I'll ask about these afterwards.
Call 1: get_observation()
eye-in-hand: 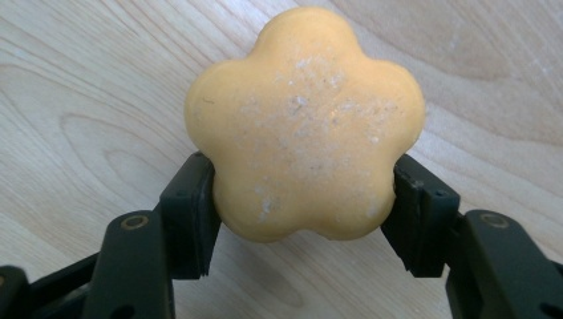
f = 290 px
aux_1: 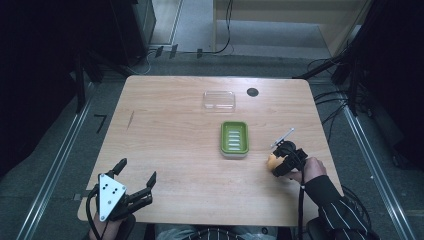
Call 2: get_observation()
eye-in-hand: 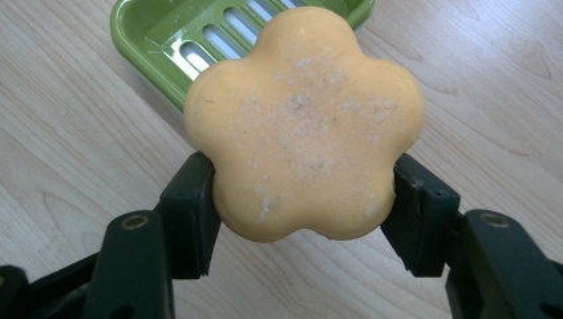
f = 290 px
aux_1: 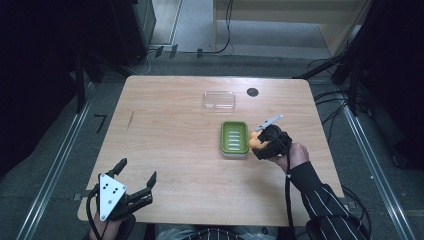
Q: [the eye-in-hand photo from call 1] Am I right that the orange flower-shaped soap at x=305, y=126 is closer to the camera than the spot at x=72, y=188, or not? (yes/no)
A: yes
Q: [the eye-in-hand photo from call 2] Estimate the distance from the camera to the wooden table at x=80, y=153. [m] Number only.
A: 0.162
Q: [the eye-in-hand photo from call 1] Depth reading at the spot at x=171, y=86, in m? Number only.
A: 0.113
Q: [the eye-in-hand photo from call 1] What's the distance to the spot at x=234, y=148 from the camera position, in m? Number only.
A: 0.069
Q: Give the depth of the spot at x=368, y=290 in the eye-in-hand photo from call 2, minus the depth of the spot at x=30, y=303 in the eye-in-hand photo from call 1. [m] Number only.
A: 0.114
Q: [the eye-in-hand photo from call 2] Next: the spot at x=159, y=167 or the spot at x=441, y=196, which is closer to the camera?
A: spot at x=441, y=196
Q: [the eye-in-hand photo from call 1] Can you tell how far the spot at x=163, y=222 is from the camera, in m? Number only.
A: 0.068
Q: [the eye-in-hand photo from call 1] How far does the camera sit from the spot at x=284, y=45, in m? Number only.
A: 0.066
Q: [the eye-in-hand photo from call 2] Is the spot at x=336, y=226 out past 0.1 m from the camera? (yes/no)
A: no
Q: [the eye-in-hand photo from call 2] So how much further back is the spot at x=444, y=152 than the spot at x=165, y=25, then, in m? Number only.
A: 0.025
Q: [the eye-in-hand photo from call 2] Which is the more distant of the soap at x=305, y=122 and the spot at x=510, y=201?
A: spot at x=510, y=201
